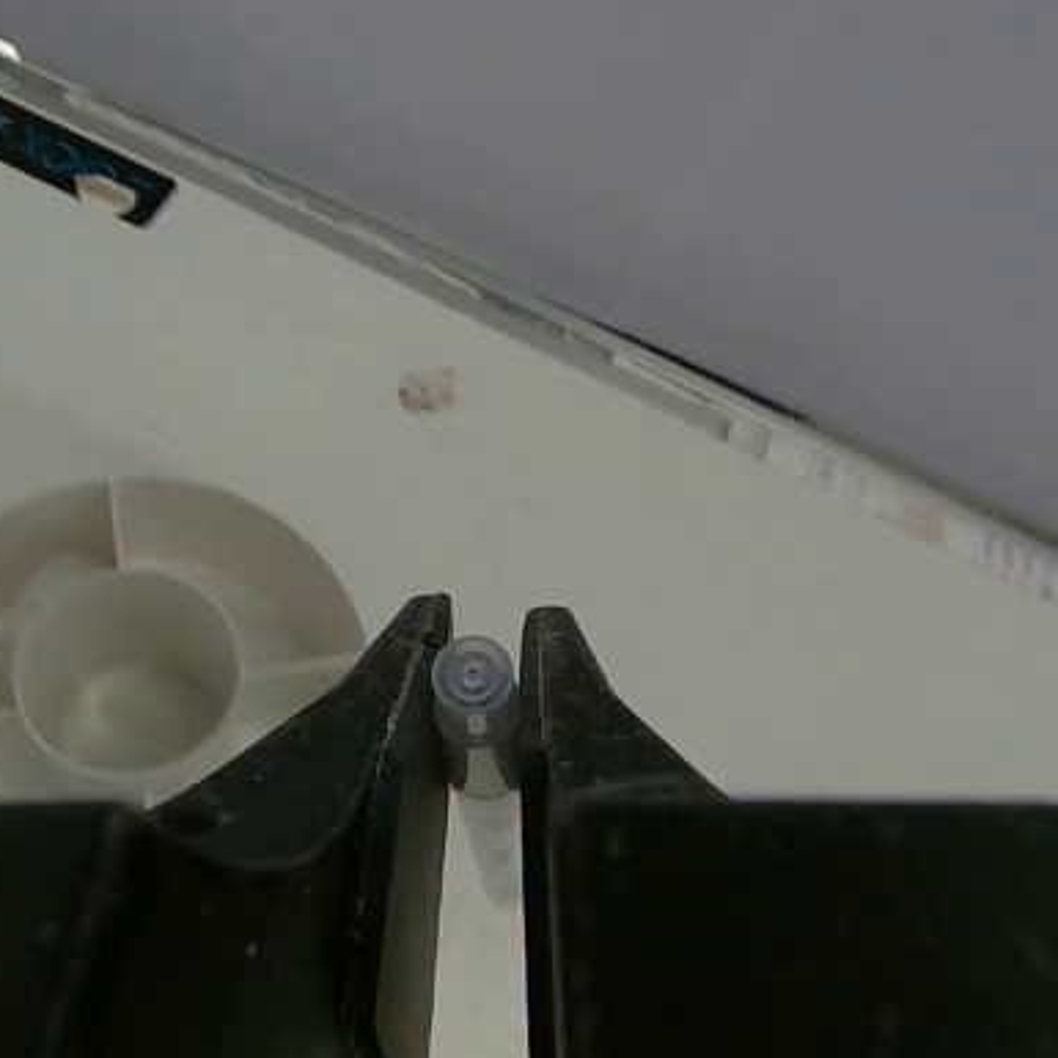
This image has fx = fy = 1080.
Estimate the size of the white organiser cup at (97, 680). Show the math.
Real size ≈ 6.1 cm
Edges: (14, 696), (238, 655)
Size in the image = √((238 - 14)² + (696 - 655)²) = 228 px
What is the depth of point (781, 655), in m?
0.506
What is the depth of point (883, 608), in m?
0.533
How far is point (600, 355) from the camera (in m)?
0.570
